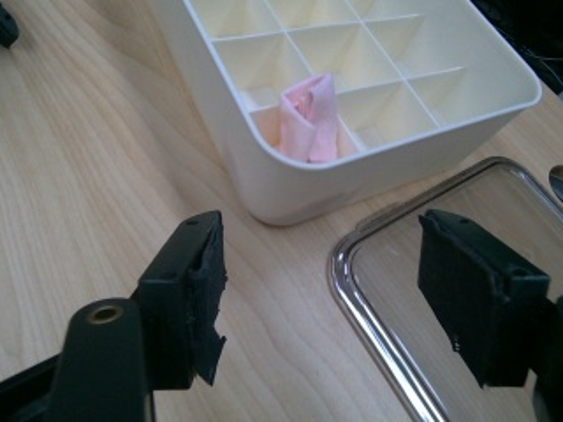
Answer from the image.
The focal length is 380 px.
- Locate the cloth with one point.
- (310, 120)
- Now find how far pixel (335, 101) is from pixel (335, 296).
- approx. 113 mm
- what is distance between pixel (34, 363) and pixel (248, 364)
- approx. 100 mm
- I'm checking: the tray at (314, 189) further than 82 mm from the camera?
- yep
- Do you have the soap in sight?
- nope
